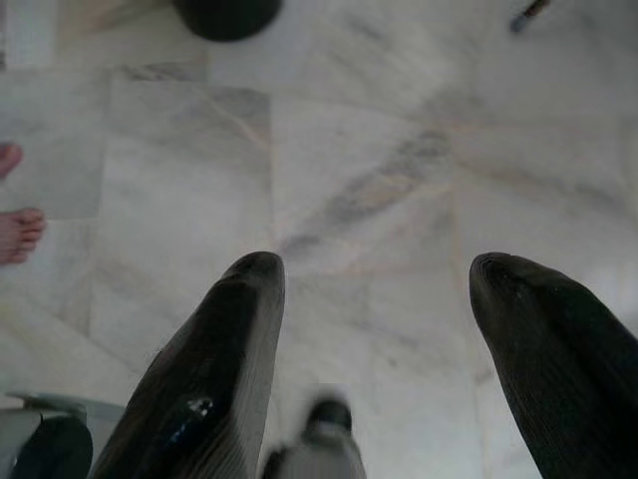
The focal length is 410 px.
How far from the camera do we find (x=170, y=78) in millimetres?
834

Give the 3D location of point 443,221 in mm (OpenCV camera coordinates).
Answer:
(215, -23, 697)

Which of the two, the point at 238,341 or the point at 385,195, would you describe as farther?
the point at 385,195

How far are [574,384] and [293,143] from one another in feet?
2.387

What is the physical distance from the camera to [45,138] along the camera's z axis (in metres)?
0.829

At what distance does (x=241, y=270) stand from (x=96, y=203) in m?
0.817

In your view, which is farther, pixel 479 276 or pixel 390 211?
pixel 390 211

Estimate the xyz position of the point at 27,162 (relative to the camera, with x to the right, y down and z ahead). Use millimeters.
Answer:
(-584, -145, 821)

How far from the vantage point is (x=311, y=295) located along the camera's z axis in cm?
68.5

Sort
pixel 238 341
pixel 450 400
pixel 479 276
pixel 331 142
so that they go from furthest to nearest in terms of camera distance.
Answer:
1. pixel 331 142
2. pixel 450 400
3. pixel 479 276
4. pixel 238 341

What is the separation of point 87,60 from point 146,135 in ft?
0.719

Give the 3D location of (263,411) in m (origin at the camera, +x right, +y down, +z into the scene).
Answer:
(-0.011, 0.035, 0.080)

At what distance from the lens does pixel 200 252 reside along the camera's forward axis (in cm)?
72.2

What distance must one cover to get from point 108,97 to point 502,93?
0.796 meters

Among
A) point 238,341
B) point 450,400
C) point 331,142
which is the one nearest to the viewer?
point 238,341

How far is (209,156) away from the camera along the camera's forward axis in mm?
780

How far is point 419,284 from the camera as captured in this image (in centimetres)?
67.5

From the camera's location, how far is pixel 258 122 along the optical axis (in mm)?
786

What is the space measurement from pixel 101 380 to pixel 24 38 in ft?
2.385

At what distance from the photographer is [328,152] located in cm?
74.4

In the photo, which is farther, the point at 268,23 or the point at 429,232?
the point at 268,23

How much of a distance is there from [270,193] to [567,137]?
1.959 ft

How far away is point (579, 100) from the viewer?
0.826 metres
